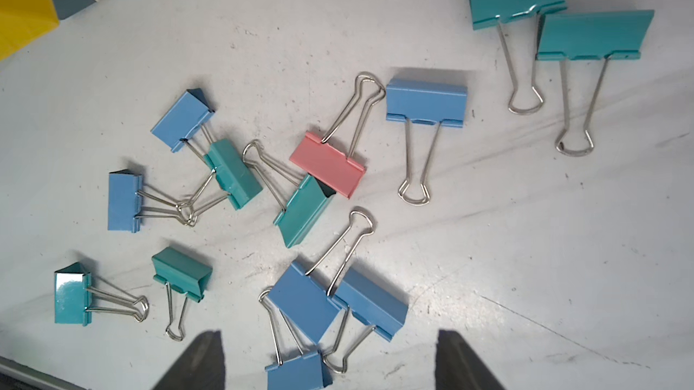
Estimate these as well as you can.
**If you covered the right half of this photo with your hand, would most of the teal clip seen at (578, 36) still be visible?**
No

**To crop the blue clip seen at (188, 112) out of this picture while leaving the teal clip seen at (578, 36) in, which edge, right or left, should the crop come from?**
Left

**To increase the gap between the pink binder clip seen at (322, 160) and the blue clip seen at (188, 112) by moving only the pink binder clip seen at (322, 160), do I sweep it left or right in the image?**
Right

